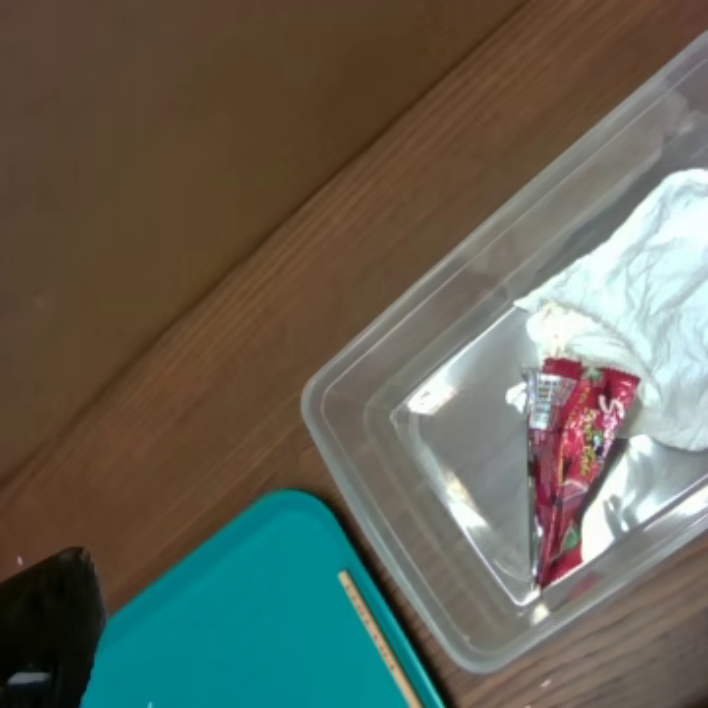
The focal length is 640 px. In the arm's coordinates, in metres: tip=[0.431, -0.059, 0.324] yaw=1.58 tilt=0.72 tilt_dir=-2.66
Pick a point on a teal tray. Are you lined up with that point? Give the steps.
Teal tray: at (240, 636)
Where the gripper would land, going straight down: (607, 506)
Gap right in the image ≈ -0.271 m
Gap up in the image ≈ -0.101 m
Image right, in the arm's axes = (cos(yaw), sin(yaw)) = (cos(1.58), sin(1.58)) = (-0.009, 1.000)
Image up, in the arm's axes = (-sin(yaw), cos(yaw)) = (-1.000, -0.009)
Move = gap right × image right + gap up × image up = -0.271 × (-0.009, 1.000) + (-0.101) × (-1.000, -0.009) = (0.103, -0.270) m
New position = tip + move = (0.431, -0.059) + (0.103, -0.270) = (0.534, -0.329) m
Distance to move = √(0.103² + (-0.270)²) = 0.289 m
Lined up (within 0.02 m)? 0.289 ≥ 0.02, so no
